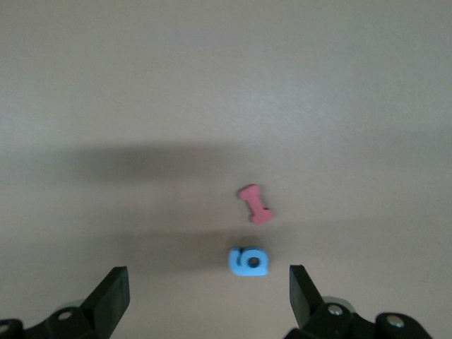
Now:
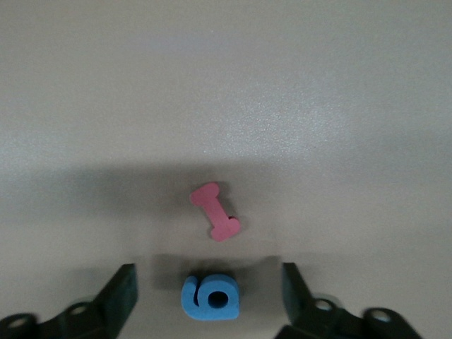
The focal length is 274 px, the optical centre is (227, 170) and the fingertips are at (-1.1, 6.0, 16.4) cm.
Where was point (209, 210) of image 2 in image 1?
[251, 204]
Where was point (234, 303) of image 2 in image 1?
[264, 265]
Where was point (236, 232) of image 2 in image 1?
[270, 217]
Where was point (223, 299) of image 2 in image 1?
[257, 262]
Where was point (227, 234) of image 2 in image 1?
[263, 220]
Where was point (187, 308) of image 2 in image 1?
[232, 267]
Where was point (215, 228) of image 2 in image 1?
[255, 216]
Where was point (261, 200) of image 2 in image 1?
[288, 193]
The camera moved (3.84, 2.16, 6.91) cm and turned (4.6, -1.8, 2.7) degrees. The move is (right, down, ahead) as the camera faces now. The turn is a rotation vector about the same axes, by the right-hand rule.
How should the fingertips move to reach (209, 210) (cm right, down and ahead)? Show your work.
In image 1: (251, 204)
Lens distortion: small
Corrected for the turn = (251, 204) rotated by (-4.6, 1.8, -2.7) degrees = (262, 225)
Parallax in x = 262 - 209 = 53 px
Pixels from centre = 262 - 227 = 35 px
Depth = (focal length * move right - pixels from centre * move ahead) / parallax = (274 * 3.84 - 35 * 6.91) / 53 = (1052.16 - 241.85) / 53 = 810.31 / 53 = 15.3 cm
Right of the camera = (x - centre x) * depth / focal length = (209 - 227) * 15.3 / 274 = -1.0 cm
Down from the camera = (y - centre y) * depth / focal length = (210 - 170) * 15.3 / 274 = 2.2 cm
Offset = (right, down, depth) - fingertips = (-1.0, 2.2, 15.3) - (-1.1, 6.0, 16.4) = (0.1, -3.8, -1.1) cm
Between the fingers? no
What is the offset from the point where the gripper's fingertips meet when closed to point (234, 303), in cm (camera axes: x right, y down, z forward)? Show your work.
In image 1: (264, 265)
Lens distortion: small
Corrected for the turn = (264, 265) rotated by (-4.6, 1.8, -2.7) degrees = (279, 289)
Parallax in x = 279 - 234 = 45 px
Pixels from centre = 279 - 227 = 52 px
Depth = (focal length * move right - pixels from centre * move ahead) / parallax = (274 * 3.84 - 52 * 6.91) / 45 = (1052.16 - 359.32) / 45 = 692.84 / 45 = 15.4 cm
Right of the camera = (x - centre x) * depth / focal length = (234 - 227) * 15.4 / 274 = 0.4 cm
Down from the camera = (y - centre y) * depth / focal length = (303 - 170) * 15.4 / 274 = 7.5 cm
Offset = (right, down, depth) - fingertips = (0.4, 7.5, 15.4) - (-1.1, 6.0, 16.4) = (1.5, 1.5, -1.0) cm
Between the fingers? maybe
